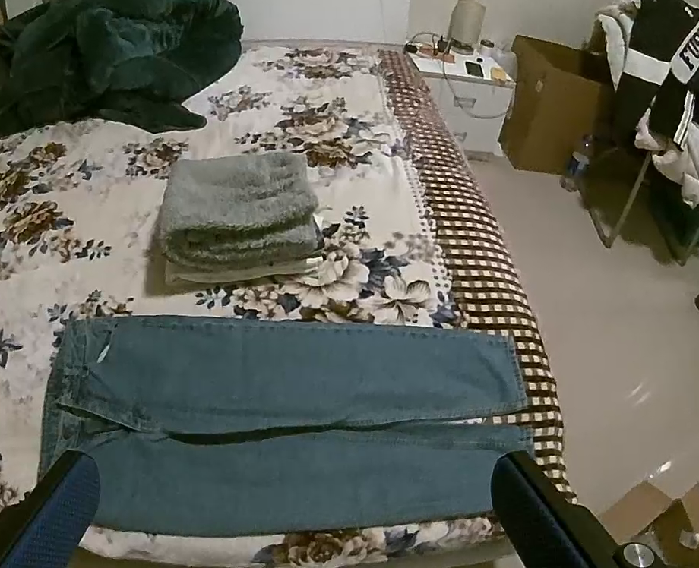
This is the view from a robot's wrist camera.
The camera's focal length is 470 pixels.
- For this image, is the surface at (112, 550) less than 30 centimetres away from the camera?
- no
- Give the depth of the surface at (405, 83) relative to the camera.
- approximately 150.4 centimetres
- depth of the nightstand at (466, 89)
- approximately 171.9 centimetres
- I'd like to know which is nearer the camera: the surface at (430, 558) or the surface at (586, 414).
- the surface at (430, 558)
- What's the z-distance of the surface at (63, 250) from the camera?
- approximately 86.7 centimetres
